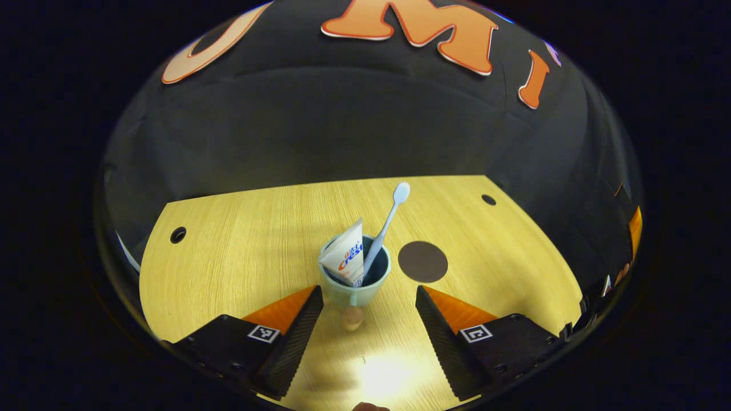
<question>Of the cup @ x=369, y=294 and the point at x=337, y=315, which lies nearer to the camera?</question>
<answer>cup @ x=369, y=294</answer>
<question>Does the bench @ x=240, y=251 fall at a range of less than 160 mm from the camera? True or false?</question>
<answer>False.</answer>
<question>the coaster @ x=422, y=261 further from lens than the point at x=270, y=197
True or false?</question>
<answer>False.</answer>
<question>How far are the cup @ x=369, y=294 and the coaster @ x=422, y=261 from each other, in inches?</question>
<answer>6.7</answer>
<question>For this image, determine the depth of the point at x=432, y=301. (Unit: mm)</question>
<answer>111</answer>
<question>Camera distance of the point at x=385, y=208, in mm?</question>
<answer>432</answer>
